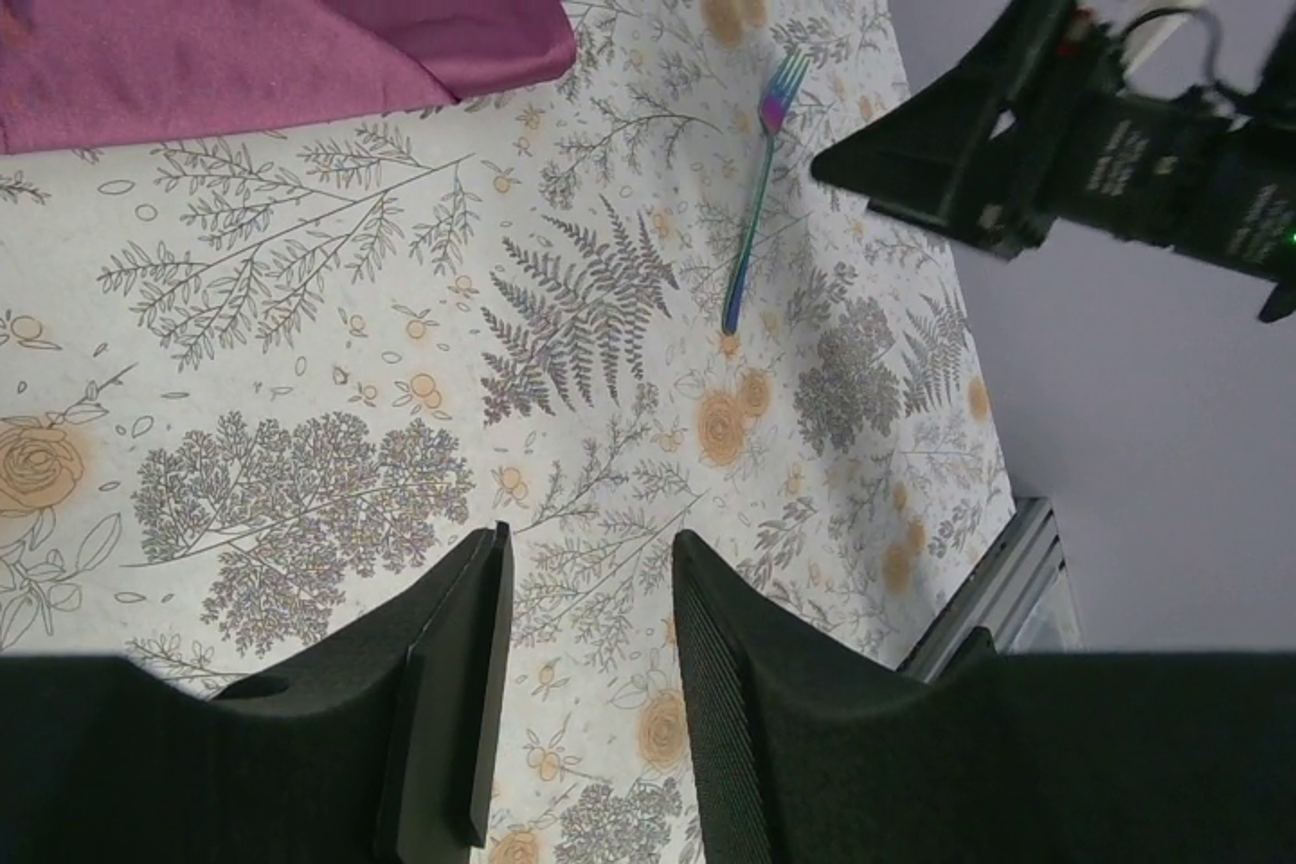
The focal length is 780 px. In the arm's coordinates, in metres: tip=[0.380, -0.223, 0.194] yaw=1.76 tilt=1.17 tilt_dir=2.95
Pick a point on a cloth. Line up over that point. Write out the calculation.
Cloth: at (56, 76)
Spot straight below the gripper: (267, 545)
Gap right in the picture ≈ -0.081 m
Gap up in the picture ≈ 0.141 m
Picture right, in the arm's axes = (cos(yaw), sin(yaw)) = (cos(1.76), sin(1.76)) = (-0.188, 0.982)
Picture up, in the arm's axes = (-sin(yaw), cos(yaw)) = (-0.982, -0.188)
Move = gap right · picture right + gap up · picture up = -0.081 · (-0.188, 0.982) + 0.141 · (-0.982, -0.188) = (-0.123, -0.106) m
New position = tip + move = (0.380, -0.223) + (-0.123, -0.106) = (0.257, -0.329) m
Length of the move = √((-0.123)² + (-0.106)²) = 0.162 m
Lined up before the move (within 0.02 m)? 0.162 ≥ 0.02, so no
